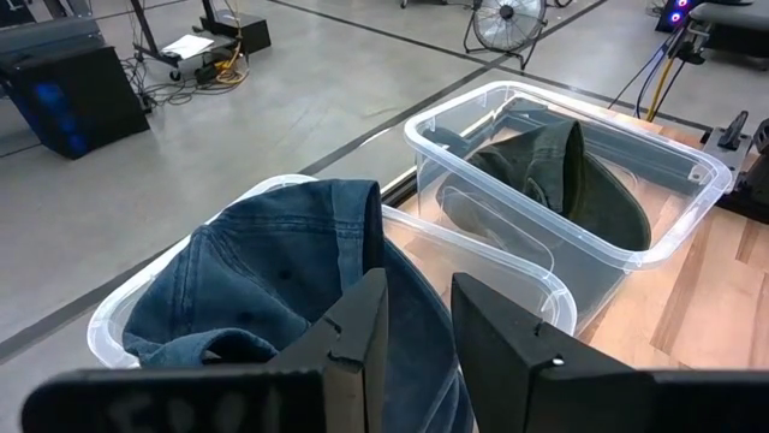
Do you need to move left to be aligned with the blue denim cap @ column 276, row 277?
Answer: Yep
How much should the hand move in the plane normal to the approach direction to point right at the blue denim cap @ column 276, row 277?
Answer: 9.4 cm to the left / 8.3 cm down
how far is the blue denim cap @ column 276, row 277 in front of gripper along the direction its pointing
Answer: 16.1 cm
